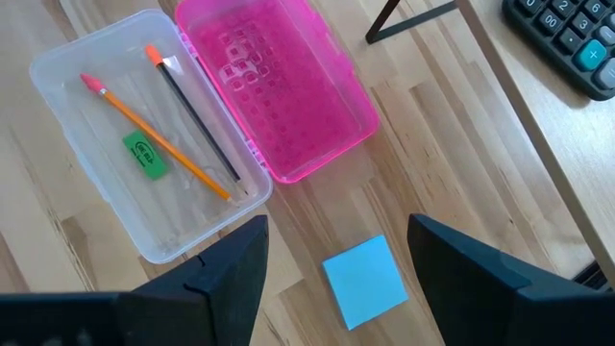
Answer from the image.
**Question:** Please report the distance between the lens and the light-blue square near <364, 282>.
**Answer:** It's 13.5 inches away.

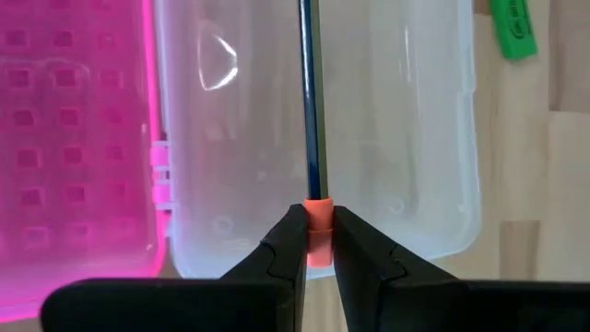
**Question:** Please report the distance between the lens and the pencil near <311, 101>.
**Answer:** It's 3.8 inches away.

